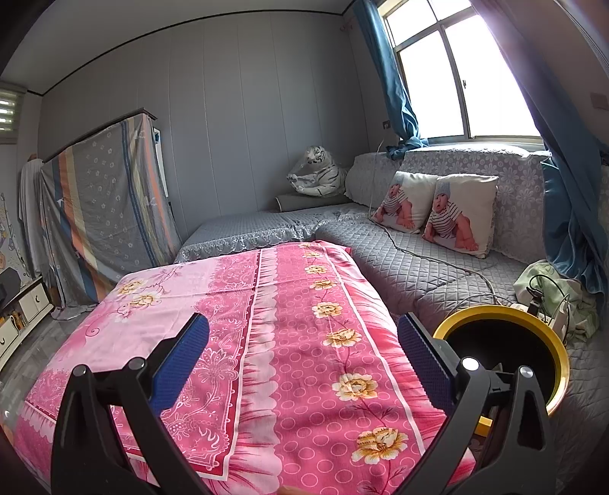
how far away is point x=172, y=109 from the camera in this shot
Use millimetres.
It's roughly 1854 millimetres from the lens.

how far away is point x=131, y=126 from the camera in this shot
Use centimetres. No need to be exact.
139 centimetres, roughly.

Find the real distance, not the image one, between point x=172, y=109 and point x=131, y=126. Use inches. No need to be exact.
Approximately 25 inches.

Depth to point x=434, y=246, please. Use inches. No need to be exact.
Its depth is about 37 inches.

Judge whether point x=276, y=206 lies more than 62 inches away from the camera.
yes

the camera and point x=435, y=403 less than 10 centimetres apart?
yes

